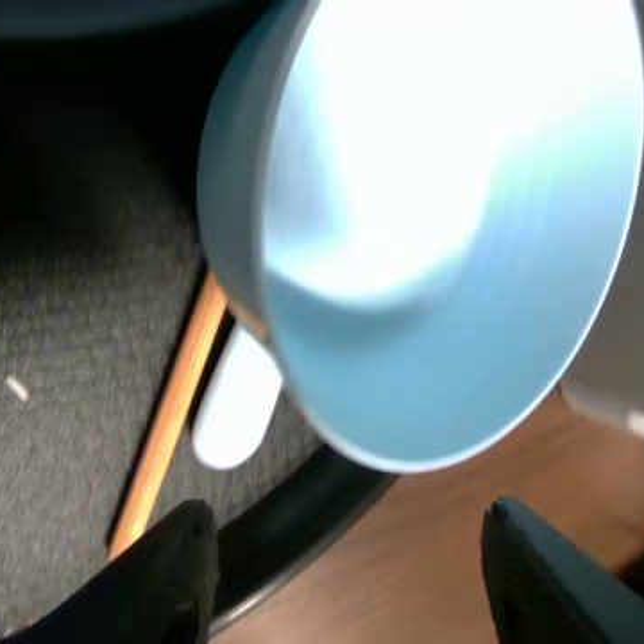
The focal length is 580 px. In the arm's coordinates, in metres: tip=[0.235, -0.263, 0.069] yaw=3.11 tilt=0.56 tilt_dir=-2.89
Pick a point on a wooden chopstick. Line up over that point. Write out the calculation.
Wooden chopstick: pixel (206, 319)
Spot straight below the gripper: (210, 382)
Gap right in the image ≈ -0.001 m
Gap up in the image ≈ 0.018 m
Image right, in the arm's axes = (cos(yaw), sin(yaw)) = (cos(3.11), sin(3.11)) = (-1.000, 0.032)
Image up, in the arm's axes = (-sin(yaw), cos(yaw)) = (-0.032, -1.000)
Move = gap right × image right + gap up × image up = -0.001 × (-1.000, 0.032) + 0.018 × (-0.032, -1.000) = (0.000, -0.018) m
Goal = tip + move = (0.235, -0.263) + (0.000, -0.018) = (0.235, -0.281) m
Length of the move = √(0.000² + (-0.018)²) = 0.018 m
Lined up before moving (within 0.02 m)? 0.018 < 0.02, so yes
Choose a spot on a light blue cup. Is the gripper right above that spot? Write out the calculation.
Light blue cup: pixel (421, 151)
Spot straight below the gripper: (210, 382)
Gap right in the image ≈ 0.063 m
Gap up in the image ≈ 0.058 m
Image right, in the arm's axes = (cos(yaw), sin(yaw)) = (cos(3.11), sin(3.11)) = (-1.000, 0.032)
Image up, in the arm's axes = (-sin(yaw), cos(yaw)) = (-0.032, -1.000)
Move = gap right × image right + gap up × image up = 0.063 × (-1.000, 0.032) + 0.058 × (-0.032, -1.000) = (-0.065, -0.056) m
Goal = tip + move = (0.235, -0.263) + (-0.065, -0.056) = (0.170, -0.319) m
Length of the move = √((-0.065)² + (-0.056)²) = 0.086 m
Lined up (within 0.02 m)? 0.086 ≥ 0.02, so no
